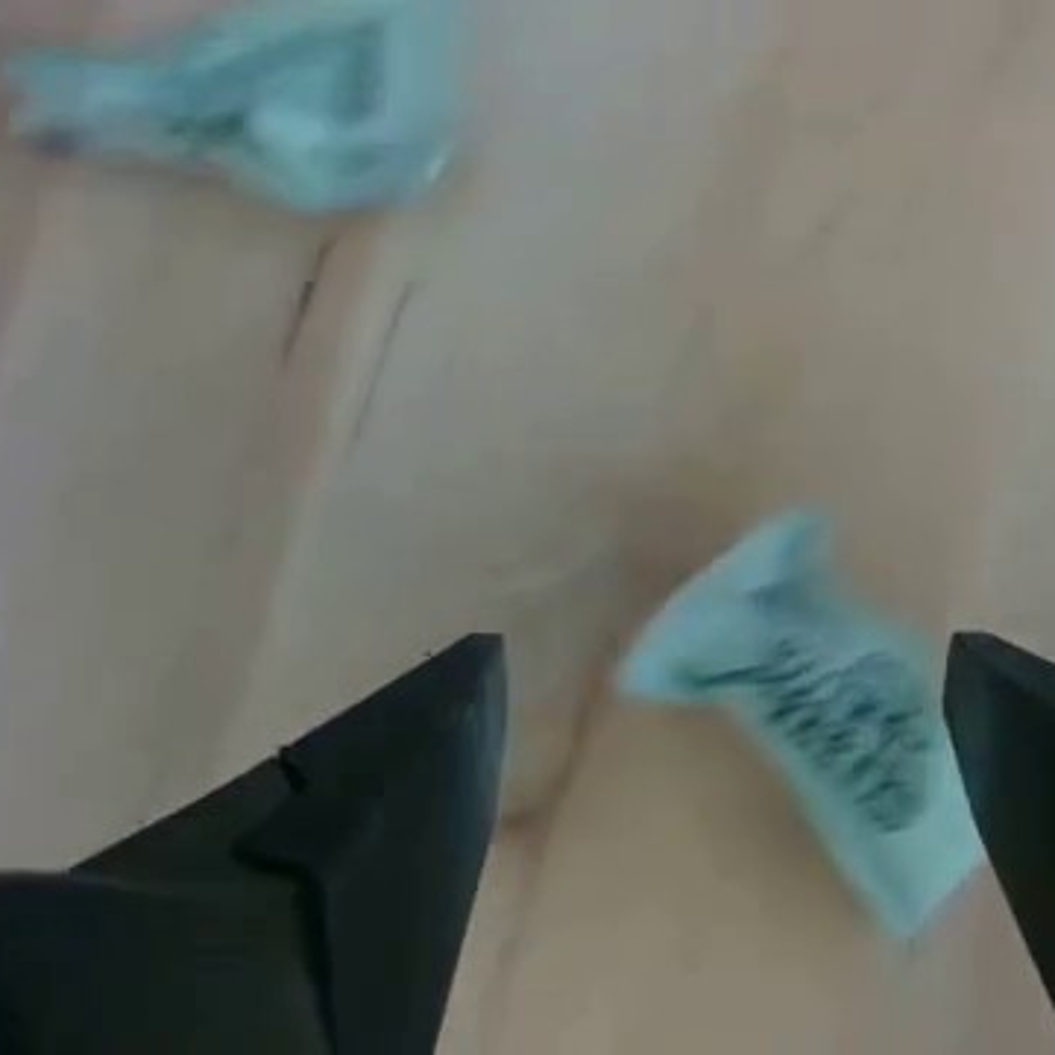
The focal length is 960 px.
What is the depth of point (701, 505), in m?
0.131
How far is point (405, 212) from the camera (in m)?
0.129
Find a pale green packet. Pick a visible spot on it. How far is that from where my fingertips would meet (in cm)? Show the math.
Where the fingertips would meet: at (751, 685), depth ≈ 10.9 cm
Pale green packet: at (291, 98), depth ≈ 12.3 cm
Forward = object depth - fingertip depth = 12.3 - 10.9 = 1.4 cm
Right of the fingertips ≈ -5.8 cm
Down from the fingertips ≈ -7.4 cm
Distance = √(forward² + right² + down²) = √(1.4² + (-5.8)² + (-7.4)²) = 9.5 cm
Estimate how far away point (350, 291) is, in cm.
12.9
